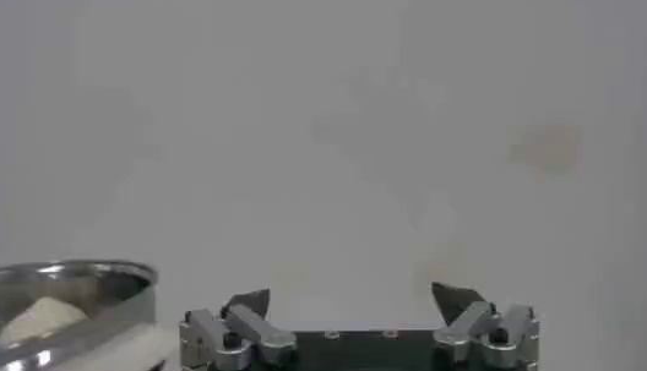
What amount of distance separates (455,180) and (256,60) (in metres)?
0.336

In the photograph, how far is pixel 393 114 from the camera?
1.844 ft

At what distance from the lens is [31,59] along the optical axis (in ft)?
2.269

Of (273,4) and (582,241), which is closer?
(582,241)

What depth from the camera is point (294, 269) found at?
613 mm

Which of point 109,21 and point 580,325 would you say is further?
point 109,21

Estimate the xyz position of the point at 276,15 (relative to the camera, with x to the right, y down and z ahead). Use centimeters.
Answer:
(-6.8, -24.6, 58.7)

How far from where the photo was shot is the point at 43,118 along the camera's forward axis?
2.285ft

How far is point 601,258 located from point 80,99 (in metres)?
0.829

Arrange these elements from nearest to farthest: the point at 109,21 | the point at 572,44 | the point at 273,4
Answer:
the point at 572,44 → the point at 273,4 → the point at 109,21

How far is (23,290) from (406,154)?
487 mm

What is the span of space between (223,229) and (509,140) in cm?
44.0

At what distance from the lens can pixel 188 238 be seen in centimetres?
64.9

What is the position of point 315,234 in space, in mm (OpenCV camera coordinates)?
(-11, 74, 601)

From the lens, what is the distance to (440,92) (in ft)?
1.791

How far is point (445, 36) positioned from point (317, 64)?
179 millimetres

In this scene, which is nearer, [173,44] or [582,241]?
[582,241]

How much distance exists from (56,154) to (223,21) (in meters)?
0.376

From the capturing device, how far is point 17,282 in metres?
0.436

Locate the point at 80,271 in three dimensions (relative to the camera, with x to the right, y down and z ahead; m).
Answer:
(-0.268, 0.095, 0.441)

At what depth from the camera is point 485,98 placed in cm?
53.4

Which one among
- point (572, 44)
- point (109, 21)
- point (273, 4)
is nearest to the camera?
point (572, 44)

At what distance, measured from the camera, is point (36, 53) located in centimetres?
68.7
